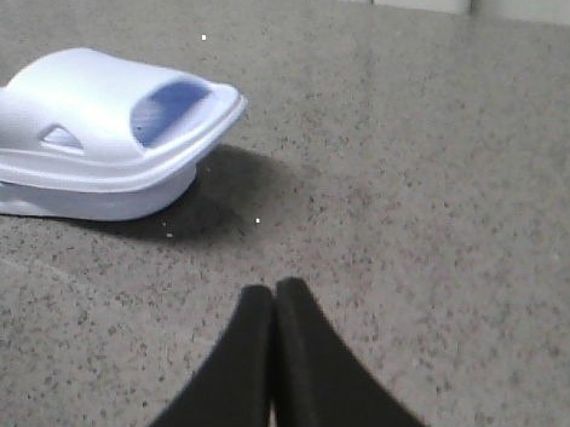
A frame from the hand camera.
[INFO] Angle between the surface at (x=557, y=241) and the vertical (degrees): 90
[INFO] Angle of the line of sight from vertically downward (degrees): 48
